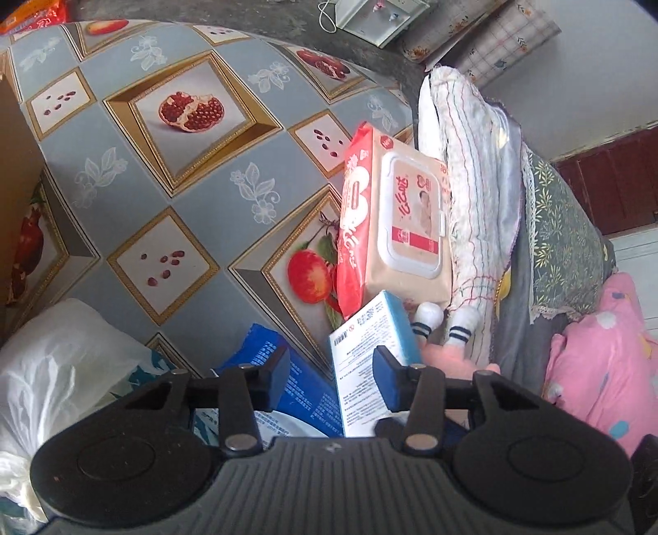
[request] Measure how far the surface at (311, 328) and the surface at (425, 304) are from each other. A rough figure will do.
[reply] roughly 4 inches
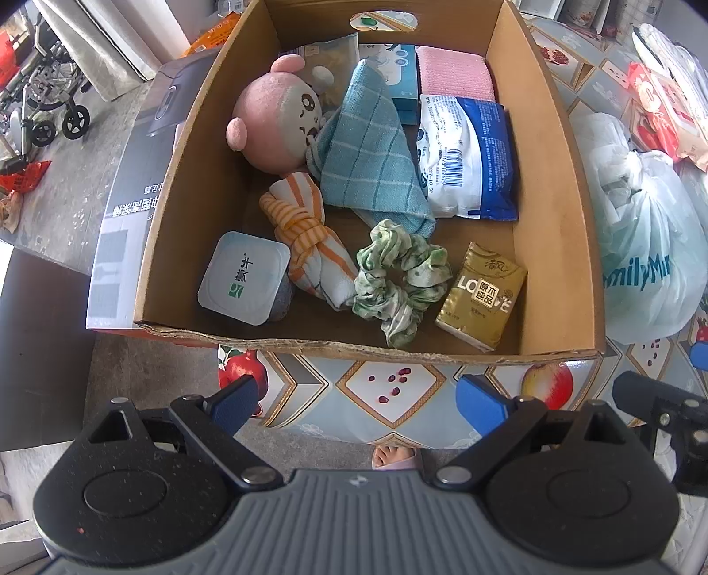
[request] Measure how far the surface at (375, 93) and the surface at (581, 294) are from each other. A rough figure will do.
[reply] roughly 9 inches
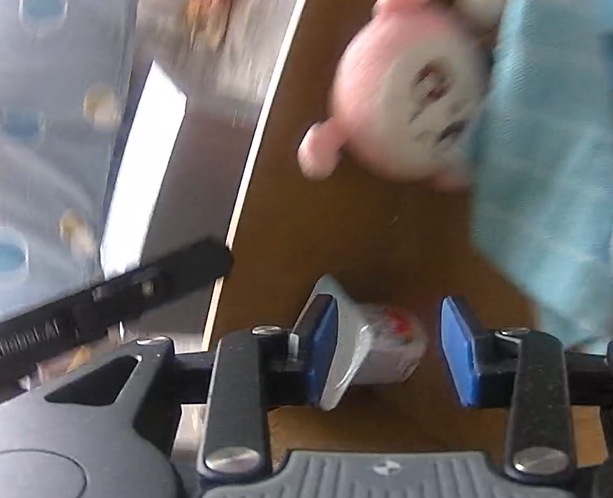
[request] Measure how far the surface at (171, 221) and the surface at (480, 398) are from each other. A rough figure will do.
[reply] roughly 43 inches
